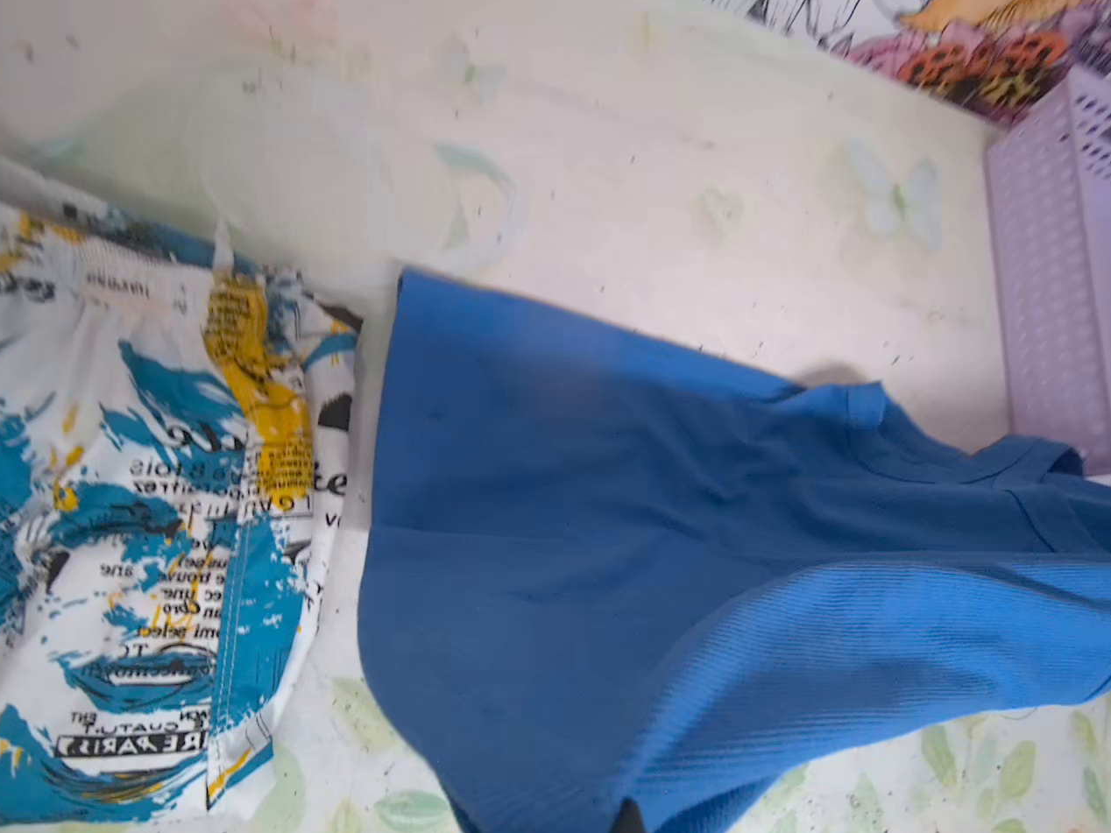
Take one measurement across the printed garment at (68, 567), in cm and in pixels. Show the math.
True span ≈ 25.7 cm
Edges: (68, 188), (68, 818)
Span in the image = 818 - 188 = 630 px
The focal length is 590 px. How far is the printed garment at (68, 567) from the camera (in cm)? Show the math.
Depth = focal length * true span / span in the image = 590 * 25.7 / 630 = 24.1 cm
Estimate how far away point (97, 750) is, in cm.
23.3
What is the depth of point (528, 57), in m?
0.405
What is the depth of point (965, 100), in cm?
57.8
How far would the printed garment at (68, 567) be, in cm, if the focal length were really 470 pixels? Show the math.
Depth = focal length * true span / span in the image = 470 * 25.7 / 630 = 19.2 cm
